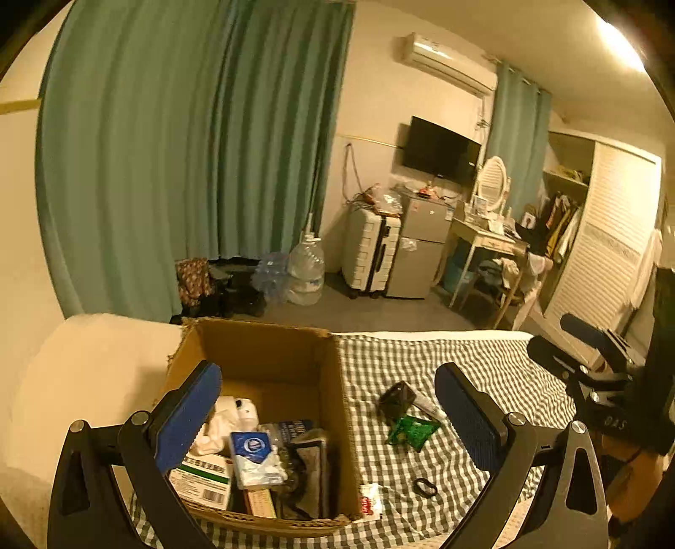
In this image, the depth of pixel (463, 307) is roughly 2.0m.
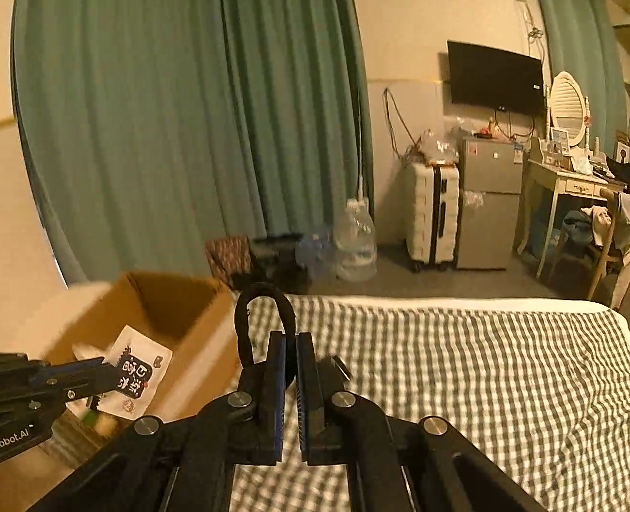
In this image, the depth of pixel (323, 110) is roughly 1.8m.
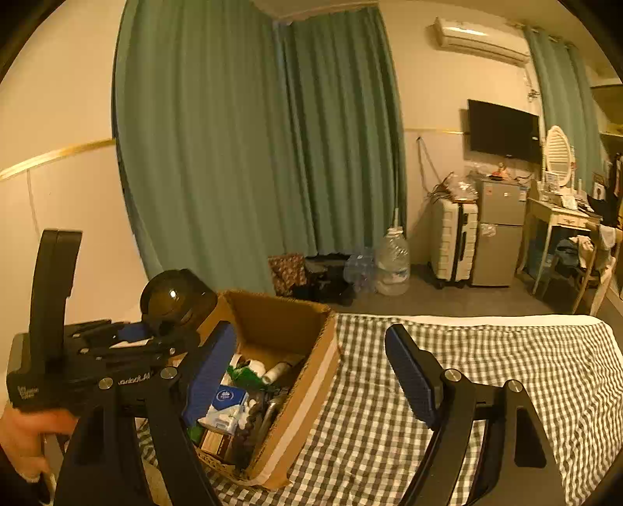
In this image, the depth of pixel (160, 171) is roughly 0.8m.
